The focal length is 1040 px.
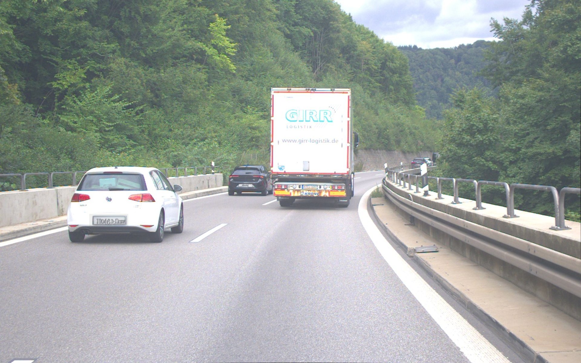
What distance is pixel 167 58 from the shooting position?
72293mm

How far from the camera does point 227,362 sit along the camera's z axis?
7.88 meters

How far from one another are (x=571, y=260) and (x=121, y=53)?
5949 cm

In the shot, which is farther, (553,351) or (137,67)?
(137,67)

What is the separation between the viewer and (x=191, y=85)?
7289cm

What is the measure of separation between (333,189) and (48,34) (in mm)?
36330

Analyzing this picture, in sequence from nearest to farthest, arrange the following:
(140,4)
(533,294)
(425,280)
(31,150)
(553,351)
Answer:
(553,351) → (533,294) → (425,280) → (31,150) → (140,4)

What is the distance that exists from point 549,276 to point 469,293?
2010 millimetres

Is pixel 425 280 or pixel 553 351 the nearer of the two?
pixel 553 351

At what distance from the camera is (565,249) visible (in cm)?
941

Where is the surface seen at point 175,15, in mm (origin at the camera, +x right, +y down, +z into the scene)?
(-7699, -10960, 70327)

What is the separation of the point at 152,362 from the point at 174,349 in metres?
0.56

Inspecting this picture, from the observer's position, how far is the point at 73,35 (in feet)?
207

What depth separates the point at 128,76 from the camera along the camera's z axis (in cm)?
6517

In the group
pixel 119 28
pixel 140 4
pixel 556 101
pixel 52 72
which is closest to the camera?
pixel 556 101

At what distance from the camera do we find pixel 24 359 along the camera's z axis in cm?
803

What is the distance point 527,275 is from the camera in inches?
435

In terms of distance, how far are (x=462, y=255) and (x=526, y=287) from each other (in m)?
4.48

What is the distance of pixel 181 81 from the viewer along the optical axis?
6993cm

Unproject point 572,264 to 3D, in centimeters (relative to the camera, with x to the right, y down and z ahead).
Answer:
(234, 71, 855)

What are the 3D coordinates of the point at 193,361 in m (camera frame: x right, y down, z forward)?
(-0.73, 1.40, 7.95)

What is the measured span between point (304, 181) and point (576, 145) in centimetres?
2061

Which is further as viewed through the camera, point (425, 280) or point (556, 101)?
point (556, 101)
